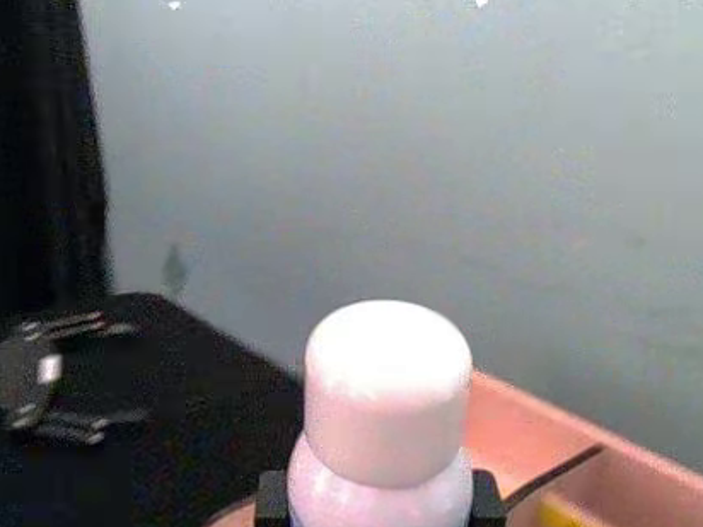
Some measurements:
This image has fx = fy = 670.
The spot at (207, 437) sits 59.0cm from the camera.
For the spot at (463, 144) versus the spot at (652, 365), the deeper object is the spot at (463, 144).
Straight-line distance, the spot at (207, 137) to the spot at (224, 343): 23.7cm.
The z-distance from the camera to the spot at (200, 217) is 80.9cm.
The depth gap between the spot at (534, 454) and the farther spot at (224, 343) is 39.7cm.
